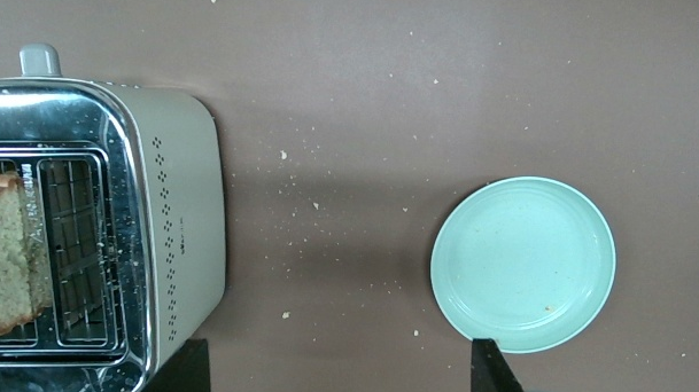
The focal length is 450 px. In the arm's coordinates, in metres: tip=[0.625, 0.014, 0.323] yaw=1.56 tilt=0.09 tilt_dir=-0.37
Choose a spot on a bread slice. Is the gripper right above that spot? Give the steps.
Bread slice: at (16, 256)
Where the gripper would land: (369, 186)
Error right in the picture ≈ -0.240 m
Error up in the picture ≈ -0.010 m
Picture right, in the arm's axes = (cos(yaw), sin(yaw)) = (cos(1.56), sin(1.56)) = (0.011, 1.000)
Picture up, in the arm's axes = (-sin(yaw), cos(yaw)) = (-1.000, 0.011)
Move = error right × picture right + error up × picture up = -0.240 × (0.011, 1.000) + (-0.010) × (-1.000, 0.011) = (0.007, -0.240) m
Goal = tip + move = (0.625, 0.014) + (0.007, -0.240) = (0.632, -0.226) m
Distance to move = √(0.007² + (-0.240)²) = 0.240 m
Lined up (within 0.02 m)? 0.240 ≥ 0.02, so no
